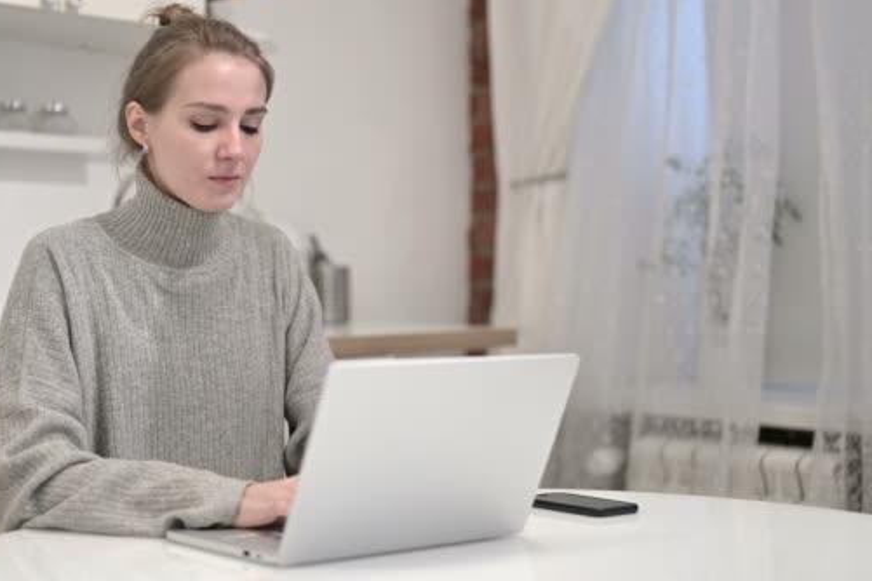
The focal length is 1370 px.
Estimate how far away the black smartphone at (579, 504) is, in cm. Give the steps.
Edges: (534, 498), (636, 512)
Actual size parallel to the image plane ~ 11.1 cm
Size in pixels = sqrt((636 - 534)**2 + (512 - 498)**2) = 103 px
Distance = focal length * actual size / size in pixels = 1370 * 11.1 / 103 = 147.6 cm
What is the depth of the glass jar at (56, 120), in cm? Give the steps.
Edges: (35, 122), (76, 122)
Actual size parallel to the image plane ~ 8.4 cm
Size in pixels = 76 - 35 = 41 px
Distance = focal length * actual size / size in pixels = 1370 * 8.4 / 41 = 280.7 cm
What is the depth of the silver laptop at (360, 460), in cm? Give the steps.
Edges: (166, 532), (538, 486)
Actual size parallel to the image plane ~ 32.8 cm
Size in pixels = sqrt((538 - 166)**2 + (532 - 486)**2) = 375 px
Distance = focal length * actual size / size in pixels = 1370 * 32.8 / 375 = 119.8 cm
